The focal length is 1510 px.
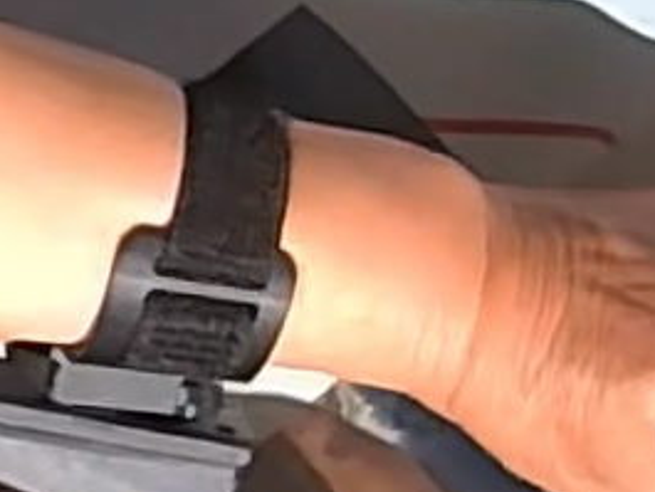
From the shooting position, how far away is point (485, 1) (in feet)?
1.38

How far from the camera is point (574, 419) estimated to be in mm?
318

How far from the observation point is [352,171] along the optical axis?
12.52 inches

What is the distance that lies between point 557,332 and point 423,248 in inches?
1.31

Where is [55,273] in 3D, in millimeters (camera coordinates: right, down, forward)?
(-48, 5, 286)

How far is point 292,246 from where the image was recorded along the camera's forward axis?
302mm

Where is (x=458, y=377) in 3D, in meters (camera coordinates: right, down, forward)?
(0.028, 0.028, 0.321)

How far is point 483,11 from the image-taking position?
1.377 ft

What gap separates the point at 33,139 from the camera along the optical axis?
0.926ft

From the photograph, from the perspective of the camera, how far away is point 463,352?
1.043 feet

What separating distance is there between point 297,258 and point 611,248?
2.80 inches

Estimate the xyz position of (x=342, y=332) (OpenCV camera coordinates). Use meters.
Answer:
(0.003, 0.017, 0.312)

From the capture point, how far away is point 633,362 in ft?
1.02

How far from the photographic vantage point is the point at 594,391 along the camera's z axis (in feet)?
1.03

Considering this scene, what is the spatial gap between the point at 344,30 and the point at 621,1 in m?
0.08

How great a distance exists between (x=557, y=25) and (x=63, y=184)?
0.18 m
